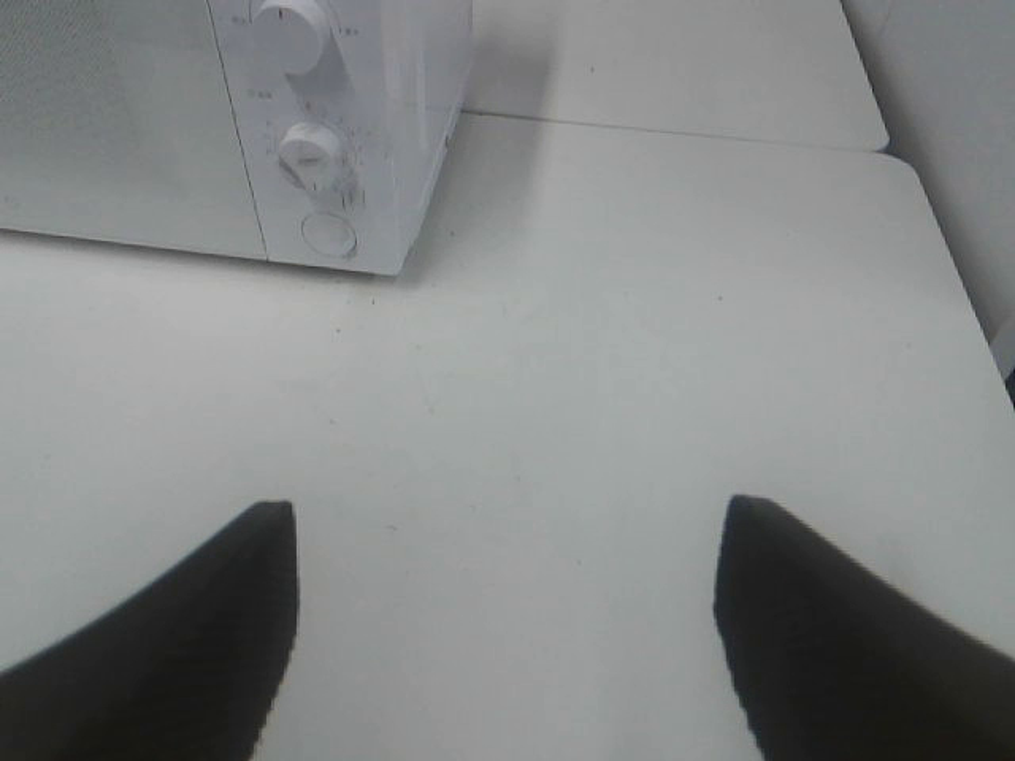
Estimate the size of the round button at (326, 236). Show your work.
Actual span: about 3.6 cm
Edges: (303, 236), (356, 236)
Apparent span = 356 - 303 = 53 px
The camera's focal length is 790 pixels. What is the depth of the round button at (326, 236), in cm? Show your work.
Depth = focal length * actual span / apparent span = 790 * 3.6 / 53 = 53.7 cm
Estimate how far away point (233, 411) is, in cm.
47.9
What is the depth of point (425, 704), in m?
0.367
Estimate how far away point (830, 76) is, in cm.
78.4
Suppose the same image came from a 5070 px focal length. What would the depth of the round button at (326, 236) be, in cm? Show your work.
Depth = focal length * actual span / apparent span = 5070 * 3.6 / 53 = 344.4 cm
